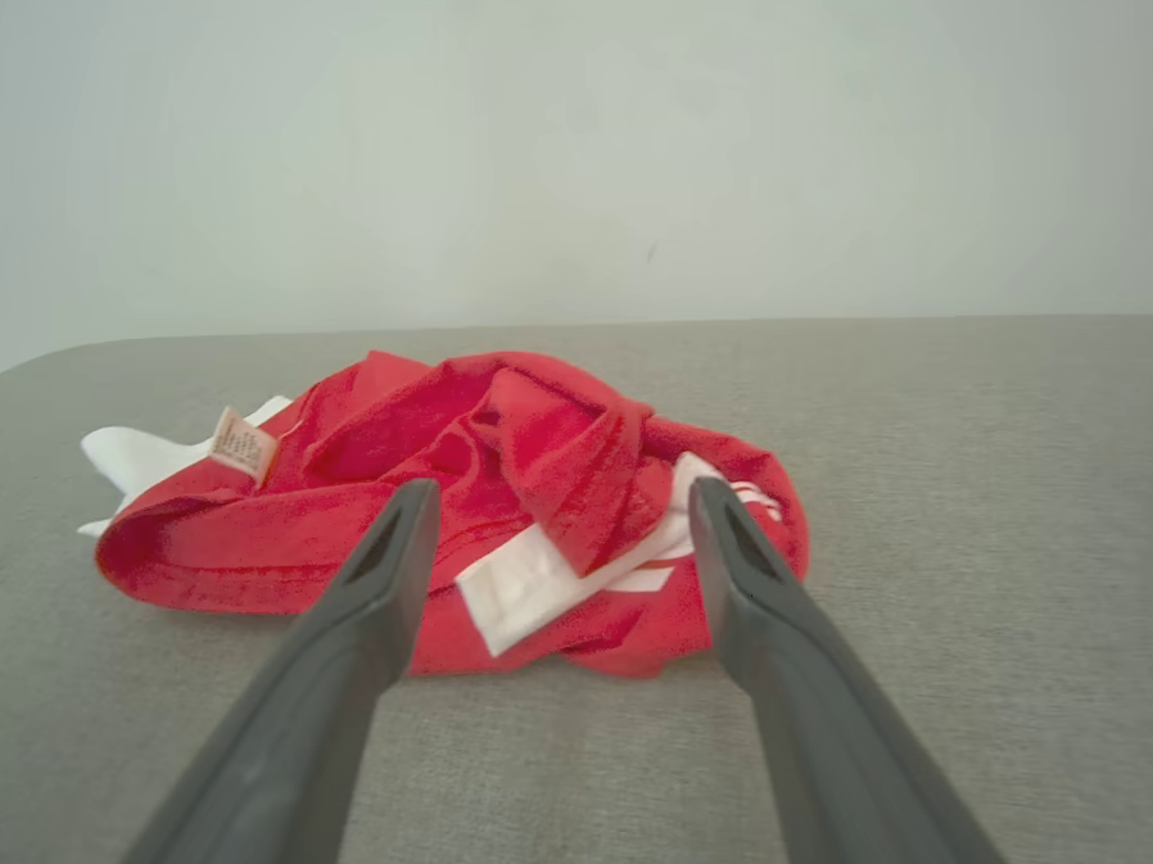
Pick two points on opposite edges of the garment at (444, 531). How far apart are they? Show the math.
True span ≈ 11.7 cm
Edge pixels: (443, 673), (447, 360)
Apparent span = √((447 - 443)² + (673 - 360)²) = 313 px
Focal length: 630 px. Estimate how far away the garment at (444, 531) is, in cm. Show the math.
Distance from the camera = focal length × true span / apparent span = 630 × 11.7 / 313 = 23.5 cm
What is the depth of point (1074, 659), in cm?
19.7
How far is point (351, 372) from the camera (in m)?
0.32
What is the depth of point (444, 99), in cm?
52.9
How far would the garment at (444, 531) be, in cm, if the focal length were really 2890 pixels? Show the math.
Distance from the camera = focal length × true span / apparent span = 2890 × 11.7 / 313 = 108.0 cm
